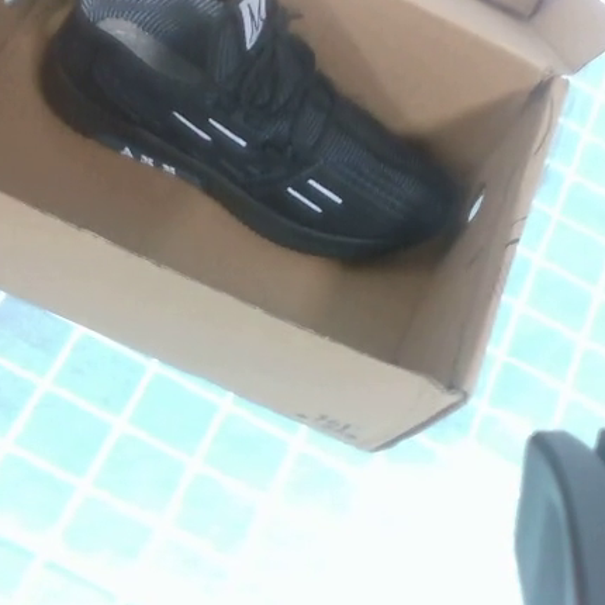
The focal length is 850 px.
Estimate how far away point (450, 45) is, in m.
0.47
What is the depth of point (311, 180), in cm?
47.9
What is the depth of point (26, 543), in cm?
45.4
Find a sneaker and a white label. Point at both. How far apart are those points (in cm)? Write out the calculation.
Sneaker: at (193, 80), depth ≈ 45.5 cm
White label: at (252, 6), depth ≈ 42.8 cm
Difference in the image plane ≈ 4.3 cm
Depth difference = 45.5 - 42.8 = 2.7 cm
Straight-line distance = sqrt(difference in the image plane^2 + depth difference^2) = sqrt(4.3^2 + 2.7^2) = 5.1 cm
